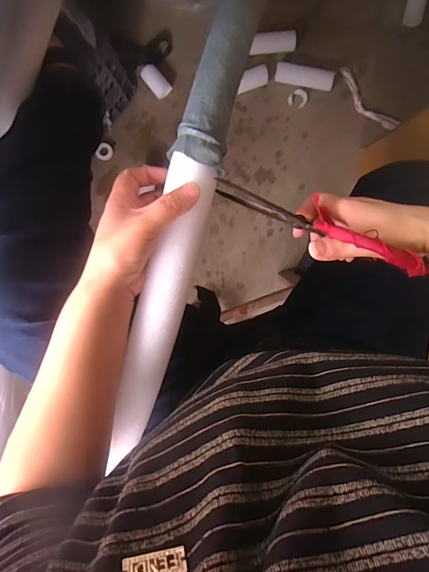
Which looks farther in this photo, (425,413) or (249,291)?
(249,291)

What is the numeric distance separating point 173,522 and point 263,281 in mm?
853

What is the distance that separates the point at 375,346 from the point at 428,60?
96.2 cm

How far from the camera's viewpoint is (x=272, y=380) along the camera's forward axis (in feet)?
0.788

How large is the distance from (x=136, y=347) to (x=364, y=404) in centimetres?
20.1

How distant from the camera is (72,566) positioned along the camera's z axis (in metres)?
0.163

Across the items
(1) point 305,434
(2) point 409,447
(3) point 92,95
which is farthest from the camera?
(3) point 92,95

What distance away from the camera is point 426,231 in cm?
30.2

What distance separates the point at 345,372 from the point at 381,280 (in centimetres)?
28.1

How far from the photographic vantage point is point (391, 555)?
15.6cm

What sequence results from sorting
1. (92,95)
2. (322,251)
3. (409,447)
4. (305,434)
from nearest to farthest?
(409,447) < (305,434) < (322,251) < (92,95)

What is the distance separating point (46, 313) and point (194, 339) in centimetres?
28.3

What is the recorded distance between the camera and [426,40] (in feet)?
3.088

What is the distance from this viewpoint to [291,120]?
949 millimetres

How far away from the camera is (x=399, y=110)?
3.261 ft

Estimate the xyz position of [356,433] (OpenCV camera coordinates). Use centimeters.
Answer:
(8.8, 9.1, 22.1)

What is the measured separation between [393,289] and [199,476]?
378 mm

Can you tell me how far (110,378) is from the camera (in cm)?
32.5

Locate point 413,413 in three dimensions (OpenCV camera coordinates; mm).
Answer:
(115, 74, 207)

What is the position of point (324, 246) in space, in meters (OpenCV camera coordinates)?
(0.095, -0.034, 0.310)

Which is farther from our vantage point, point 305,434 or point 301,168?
point 301,168

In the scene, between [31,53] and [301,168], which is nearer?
[31,53]

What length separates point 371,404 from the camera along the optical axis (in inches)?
8.70
